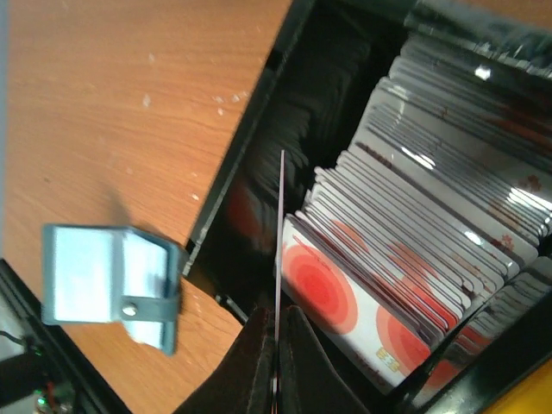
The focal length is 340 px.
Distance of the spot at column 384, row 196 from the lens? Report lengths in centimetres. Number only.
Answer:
15.4
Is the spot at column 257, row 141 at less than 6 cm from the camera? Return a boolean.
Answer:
false
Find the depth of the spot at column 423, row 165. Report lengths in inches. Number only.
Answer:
5.7
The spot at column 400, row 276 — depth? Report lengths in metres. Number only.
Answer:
0.151
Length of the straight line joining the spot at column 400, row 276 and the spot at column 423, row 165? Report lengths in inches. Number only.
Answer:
2.0
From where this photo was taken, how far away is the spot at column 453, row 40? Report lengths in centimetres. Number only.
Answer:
8.5
